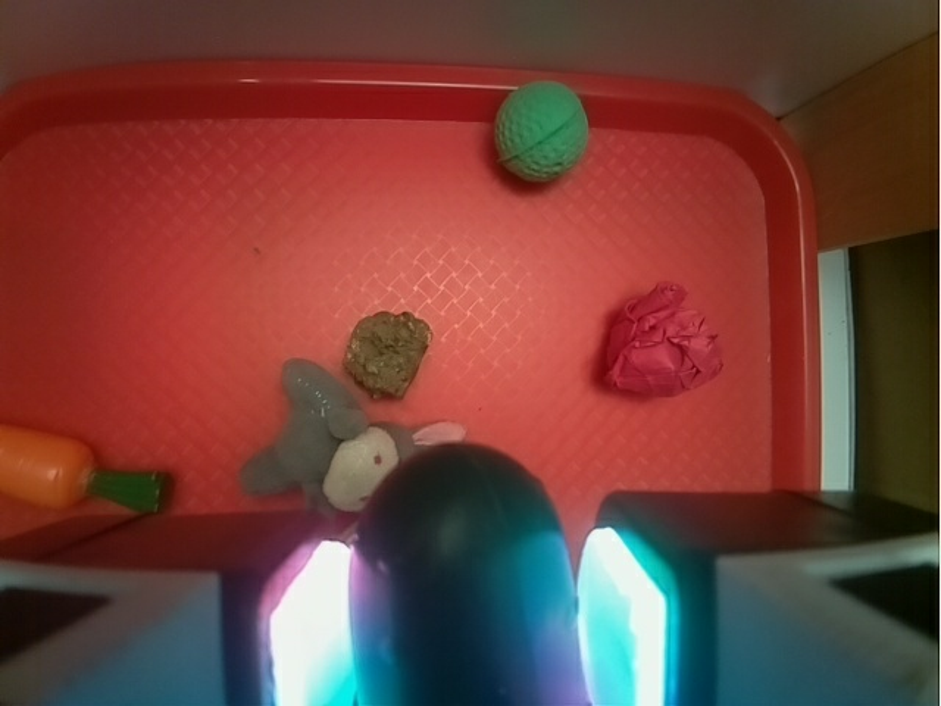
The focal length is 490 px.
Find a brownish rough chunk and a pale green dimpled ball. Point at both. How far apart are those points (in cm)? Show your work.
Brownish rough chunk: at (388, 350), depth: about 19.0 cm
Pale green dimpled ball: at (538, 130), depth: about 18.6 cm
Gap across the image: about 10.4 cm
Depth gap = 19.0 - 18.6 = 0.4 cm
Straight-line distance = sqrt(gap across the image^2 + depth gap^2) = sqrt(10.4^2 + 0.4^2) = 10.4 cm
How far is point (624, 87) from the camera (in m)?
0.208
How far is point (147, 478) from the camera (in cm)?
18.8
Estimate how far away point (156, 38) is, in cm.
17.3
